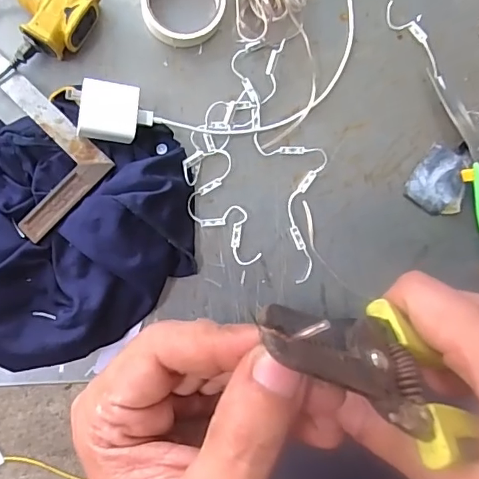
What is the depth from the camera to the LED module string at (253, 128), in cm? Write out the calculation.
Opposite edges: (271, 50), (305, 282)
Actual size across the view ≈ 25.1 cm
Size in pixels = √((305 − 271)² + (282 − 50)²) = 234 px
Focal length ≈ 500 px
Distance = focal length × actual size ÷ size in pixels = 500 × 25.1 ÷ 234 = 53.6 cm
